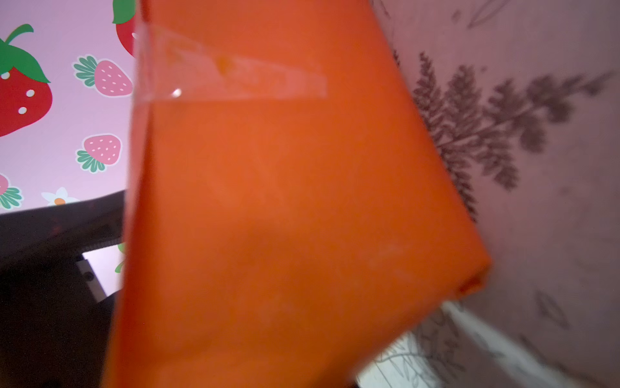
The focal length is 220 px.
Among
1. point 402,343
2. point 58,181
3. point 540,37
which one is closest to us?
point 540,37

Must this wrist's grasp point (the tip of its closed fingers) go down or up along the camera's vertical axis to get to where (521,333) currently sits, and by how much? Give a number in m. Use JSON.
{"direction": "up", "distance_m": 0.020}

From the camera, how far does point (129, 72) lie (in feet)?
1.54

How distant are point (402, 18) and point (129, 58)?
60.2cm

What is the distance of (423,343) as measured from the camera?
0.252 feet

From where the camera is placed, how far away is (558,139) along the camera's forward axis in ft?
0.13

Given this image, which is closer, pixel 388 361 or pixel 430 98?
pixel 430 98

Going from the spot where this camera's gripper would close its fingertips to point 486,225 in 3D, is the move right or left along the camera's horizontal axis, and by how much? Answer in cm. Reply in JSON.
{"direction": "right", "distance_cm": 4.4}

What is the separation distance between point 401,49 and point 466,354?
0.295 ft

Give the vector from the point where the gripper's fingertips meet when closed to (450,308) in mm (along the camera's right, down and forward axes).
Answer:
(43, -17, -30)

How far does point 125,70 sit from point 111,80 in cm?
3.6

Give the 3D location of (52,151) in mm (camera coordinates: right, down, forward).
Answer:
(-547, -77, 467)

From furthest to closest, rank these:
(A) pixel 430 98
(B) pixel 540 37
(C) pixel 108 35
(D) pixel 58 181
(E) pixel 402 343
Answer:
(D) pixel 58 181, (C) pixel 108 35, (E) pixel 402 343, (A) pixel 430 98, (B) pixel 540 37

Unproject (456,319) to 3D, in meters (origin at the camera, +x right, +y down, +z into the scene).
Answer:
(0.044, 0.036, 0.064)

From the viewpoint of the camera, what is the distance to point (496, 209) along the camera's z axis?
51 mm

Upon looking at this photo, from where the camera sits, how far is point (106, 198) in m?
0.10

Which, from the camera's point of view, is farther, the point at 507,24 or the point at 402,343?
the point at 402,343

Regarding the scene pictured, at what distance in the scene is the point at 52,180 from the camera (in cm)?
48.1

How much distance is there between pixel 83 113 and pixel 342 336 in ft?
2.19

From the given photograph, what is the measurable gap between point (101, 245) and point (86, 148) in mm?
557

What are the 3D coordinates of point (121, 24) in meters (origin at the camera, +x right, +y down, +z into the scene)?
(-0.377, -0.316, 0.443)

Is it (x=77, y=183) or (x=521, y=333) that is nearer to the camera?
(x=521, y=333)

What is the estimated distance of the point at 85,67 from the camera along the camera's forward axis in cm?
44.5

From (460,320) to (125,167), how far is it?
66.5cm

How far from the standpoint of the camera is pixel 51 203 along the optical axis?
49.2cm

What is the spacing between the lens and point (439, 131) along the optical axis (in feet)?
0.21

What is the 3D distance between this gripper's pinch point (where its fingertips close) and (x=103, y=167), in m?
0.63
